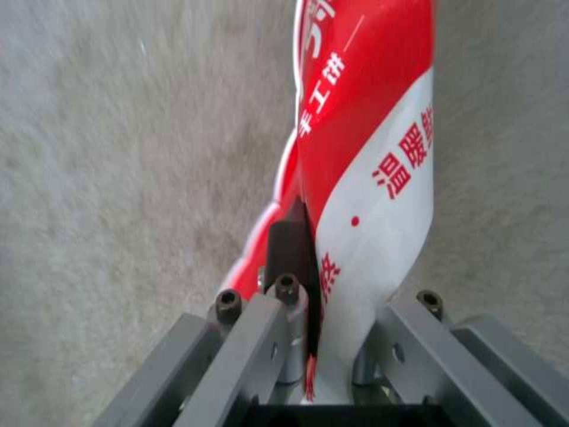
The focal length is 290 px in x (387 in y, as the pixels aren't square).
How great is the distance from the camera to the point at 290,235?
4.72 inches
